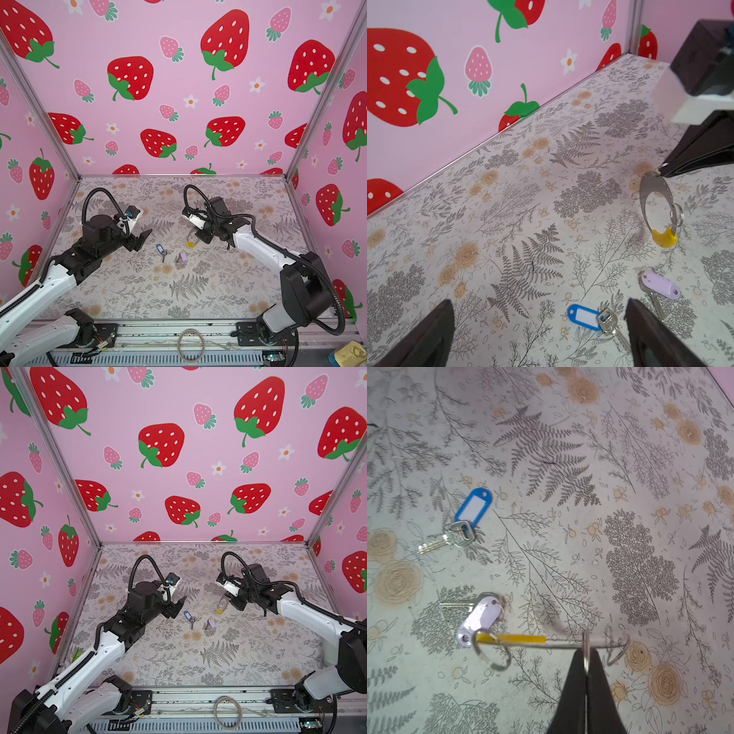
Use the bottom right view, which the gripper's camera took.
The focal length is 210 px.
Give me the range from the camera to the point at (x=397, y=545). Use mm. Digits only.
234
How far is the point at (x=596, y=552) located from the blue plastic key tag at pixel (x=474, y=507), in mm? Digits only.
144
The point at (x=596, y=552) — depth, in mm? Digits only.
237
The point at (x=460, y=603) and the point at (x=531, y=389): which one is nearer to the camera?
point at (x=460, y=603)
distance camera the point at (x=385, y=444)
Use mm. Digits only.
257
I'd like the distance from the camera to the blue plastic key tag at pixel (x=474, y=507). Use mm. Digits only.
242
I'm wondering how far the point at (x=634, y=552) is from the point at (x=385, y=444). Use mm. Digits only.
302
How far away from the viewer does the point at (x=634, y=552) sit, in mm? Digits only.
239
